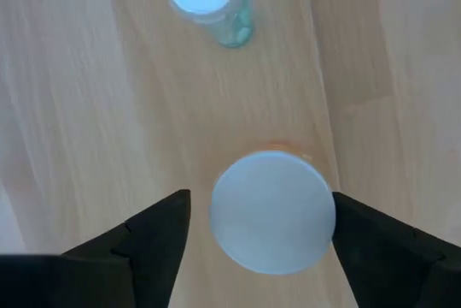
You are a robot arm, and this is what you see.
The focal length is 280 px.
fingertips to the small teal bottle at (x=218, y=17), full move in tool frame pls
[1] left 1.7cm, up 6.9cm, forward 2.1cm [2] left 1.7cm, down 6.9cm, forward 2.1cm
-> 1
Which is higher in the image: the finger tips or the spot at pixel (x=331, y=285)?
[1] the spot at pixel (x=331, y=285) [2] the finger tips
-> 2
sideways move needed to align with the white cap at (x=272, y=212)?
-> Right 0.3cm
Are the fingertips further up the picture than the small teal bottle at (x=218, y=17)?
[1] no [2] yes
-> 1
